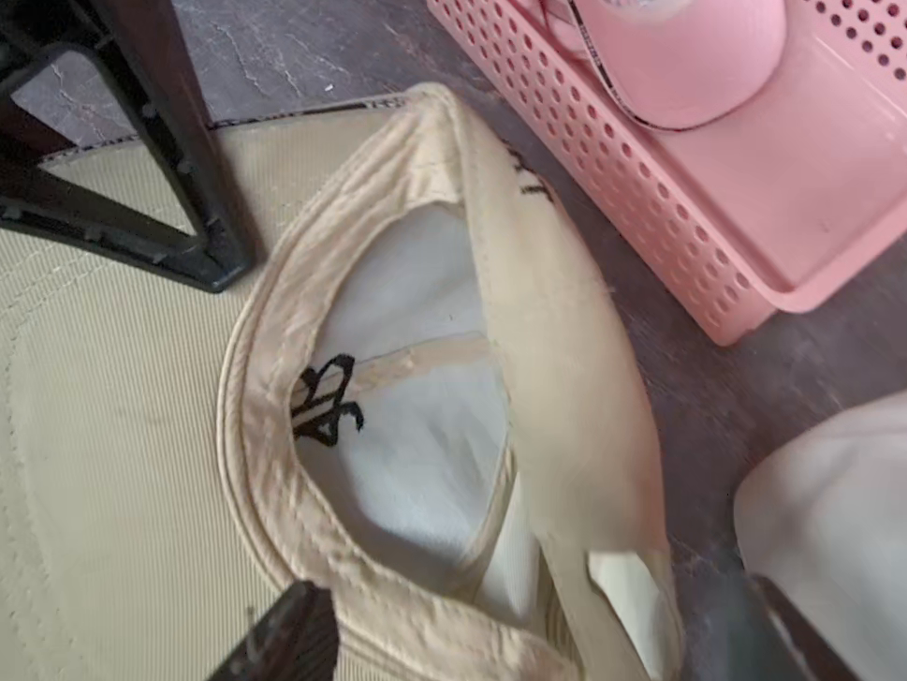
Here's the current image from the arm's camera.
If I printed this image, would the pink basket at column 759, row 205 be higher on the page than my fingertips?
Yes.

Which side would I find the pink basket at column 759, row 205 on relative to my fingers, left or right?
Right.

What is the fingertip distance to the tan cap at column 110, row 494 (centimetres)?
The tan cap at column 110, row 494 is 13.5 cm away.

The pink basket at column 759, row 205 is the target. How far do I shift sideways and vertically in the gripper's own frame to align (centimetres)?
Shift 15.4 cm right and 6.8 cm down.

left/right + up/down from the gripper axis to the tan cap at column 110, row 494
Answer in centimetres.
It's 11.2 cm left and 4.2 cm down in the gripper's frame.

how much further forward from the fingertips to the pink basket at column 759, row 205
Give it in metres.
Something like 0.323 m.

